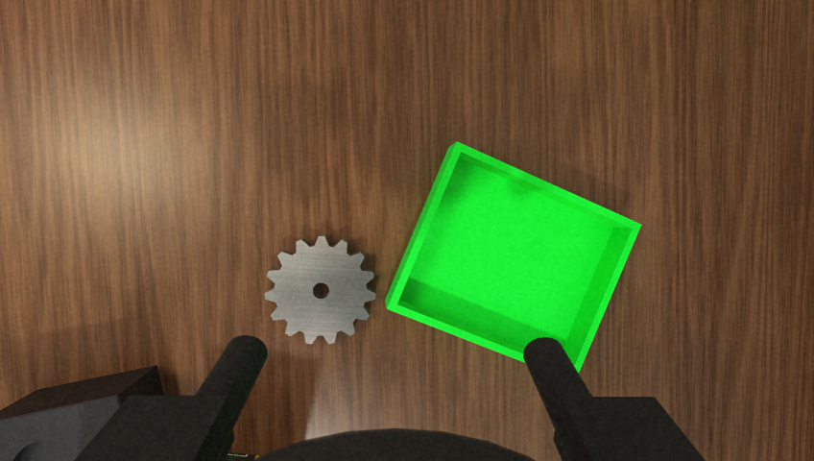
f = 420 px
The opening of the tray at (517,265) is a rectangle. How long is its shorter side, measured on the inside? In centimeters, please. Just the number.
6.3

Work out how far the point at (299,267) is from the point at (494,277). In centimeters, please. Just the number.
8.0

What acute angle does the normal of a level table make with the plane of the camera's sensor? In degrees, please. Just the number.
83

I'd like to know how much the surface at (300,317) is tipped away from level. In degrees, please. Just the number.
0

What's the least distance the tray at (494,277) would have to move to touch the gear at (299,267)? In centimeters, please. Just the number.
0.5

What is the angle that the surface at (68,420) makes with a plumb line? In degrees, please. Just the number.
90

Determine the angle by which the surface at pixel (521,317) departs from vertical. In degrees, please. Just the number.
90

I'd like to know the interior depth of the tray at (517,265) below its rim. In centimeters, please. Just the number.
1.2

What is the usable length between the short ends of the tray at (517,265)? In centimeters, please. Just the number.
7.7

